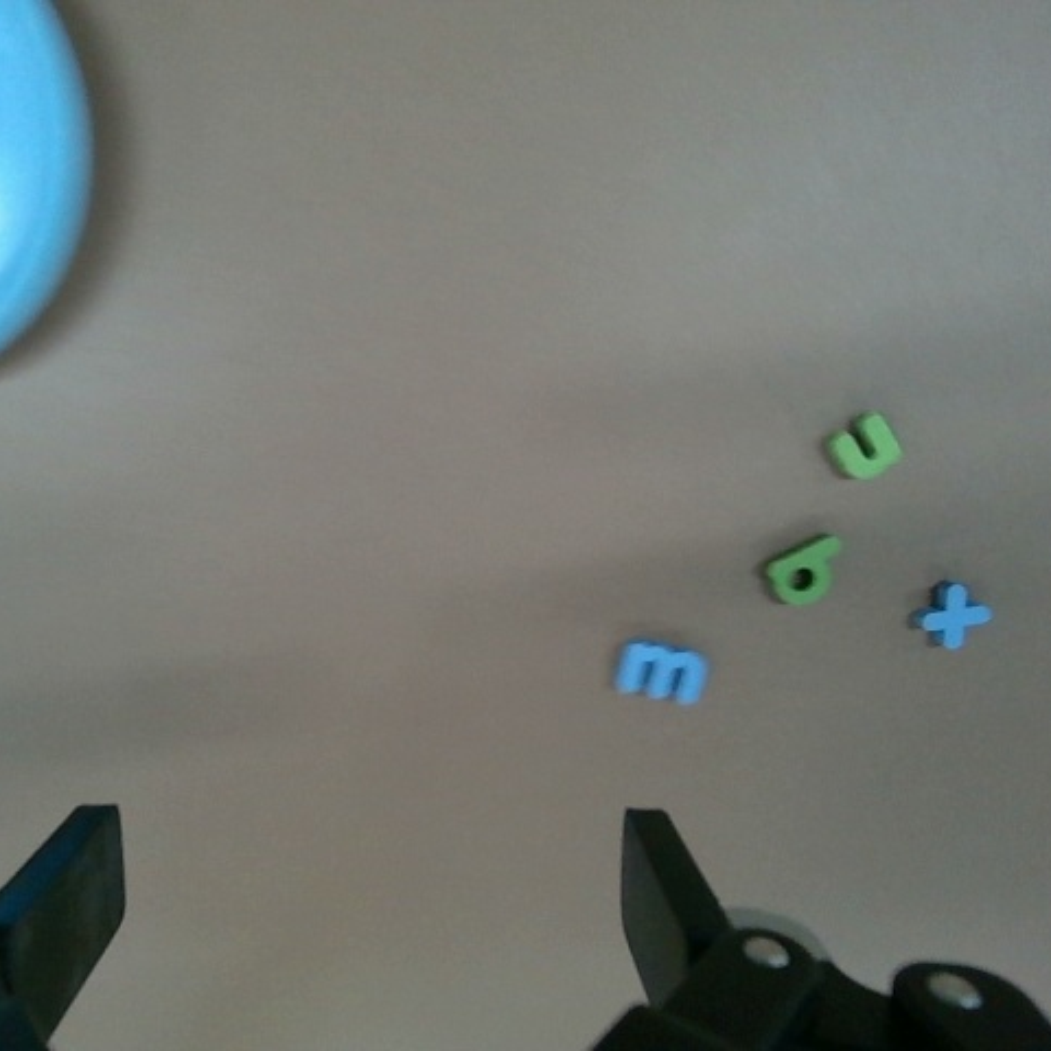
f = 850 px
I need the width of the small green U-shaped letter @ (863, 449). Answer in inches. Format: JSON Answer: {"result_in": 1.1}
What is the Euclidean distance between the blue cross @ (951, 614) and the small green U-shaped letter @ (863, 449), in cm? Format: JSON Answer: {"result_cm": 8.3}
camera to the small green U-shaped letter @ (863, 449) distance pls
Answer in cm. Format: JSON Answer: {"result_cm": 37.0}
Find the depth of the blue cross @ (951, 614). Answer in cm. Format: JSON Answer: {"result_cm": 37.3}
